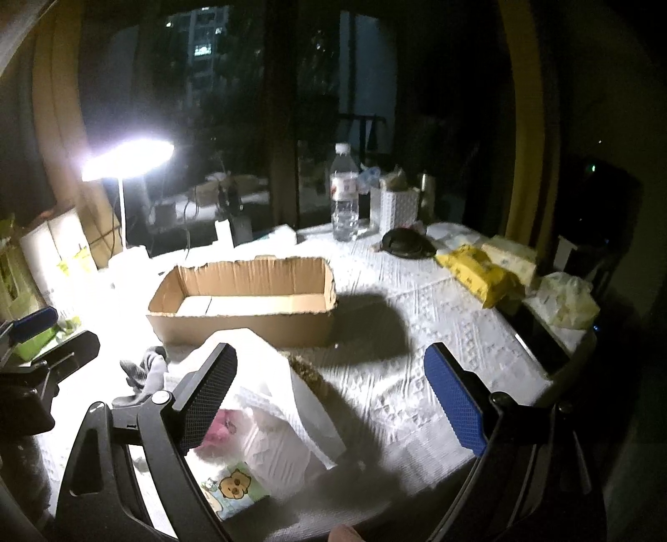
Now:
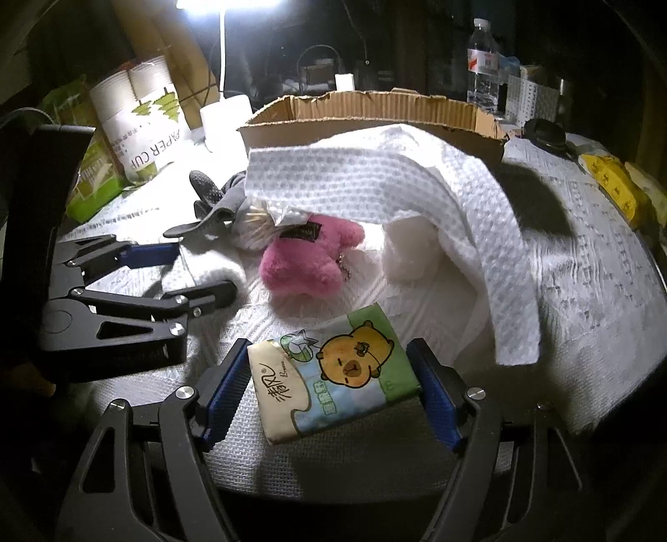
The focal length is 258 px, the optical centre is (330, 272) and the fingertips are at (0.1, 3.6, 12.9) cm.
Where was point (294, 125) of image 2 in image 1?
[182, 319]
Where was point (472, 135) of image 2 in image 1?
[305, 315]
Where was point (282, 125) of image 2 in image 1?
[173, 318]
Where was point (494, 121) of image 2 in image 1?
[331, 280]
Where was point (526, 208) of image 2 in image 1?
[365, 344]
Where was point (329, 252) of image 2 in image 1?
[220, 421]
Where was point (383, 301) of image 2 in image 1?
[258, 442]
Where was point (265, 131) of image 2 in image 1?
[162, 319]
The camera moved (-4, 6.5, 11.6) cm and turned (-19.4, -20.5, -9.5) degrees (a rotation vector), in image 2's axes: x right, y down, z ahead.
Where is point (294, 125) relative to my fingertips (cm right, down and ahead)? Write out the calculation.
Match in image 1: (182, 319)
Lens distortion: too large to triangulate
Estimated depth ≈ 20.6 cm
Right of the camera ≈ -3.2 cm
Down from the camera ≈ -13.3 cm
Offset = (right, down, depth) - fingertips = (-3.2, -13.3, 20.6) - (0.1, 3.6, 12.9) = (-3.3, -16.9, 7.7) cm
Between the fingers? no
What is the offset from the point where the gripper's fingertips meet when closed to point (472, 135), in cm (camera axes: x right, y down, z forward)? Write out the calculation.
Match in image 1: (305, 315)
Lens distortion: too large to triangulate
Estimated depth ≈ 16.4 cm
Right of the camera ≈ 11.5 cm
Down from the camera ≈ -11.1 cm
Offset = (right, down, depth) - fingertips = (11.5, -11.1, 16.4) - (0.1, 3.6, 12.9) = (11.4, -14.7, 3.5) cm
Between the fingers? no
